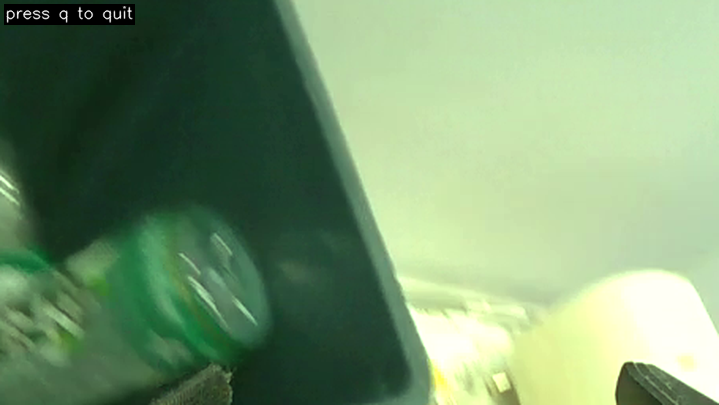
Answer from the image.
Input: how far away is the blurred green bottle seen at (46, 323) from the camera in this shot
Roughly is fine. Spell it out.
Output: Two hundred seventy millimetres
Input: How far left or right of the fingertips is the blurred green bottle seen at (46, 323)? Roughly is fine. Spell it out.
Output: One hundred fifty-three millimetres left
